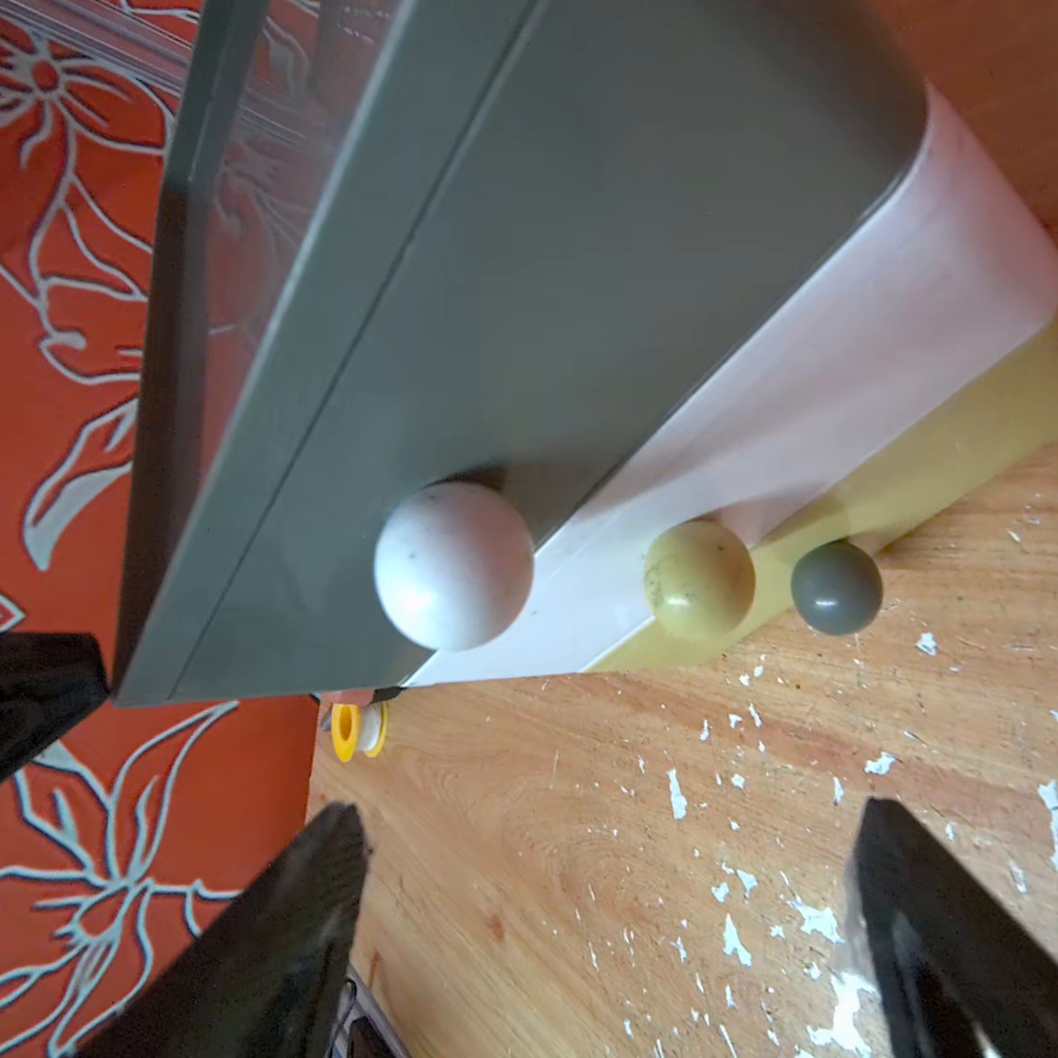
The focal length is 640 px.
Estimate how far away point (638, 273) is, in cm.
9.2
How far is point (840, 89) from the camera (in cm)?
7.9
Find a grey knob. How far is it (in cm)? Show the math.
Pixel: (838, 589)
Edge pixels: (797, 609), (877, 569)
Apparent size = sqrt((877 - 797)**2 + (609 - 569)**2) = 89 px
Real size ~ 2.8 cm
Depth = focal length * real size / apparent size = 640 * 2.8 / 89 = 20.1 cm
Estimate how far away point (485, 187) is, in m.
0.076
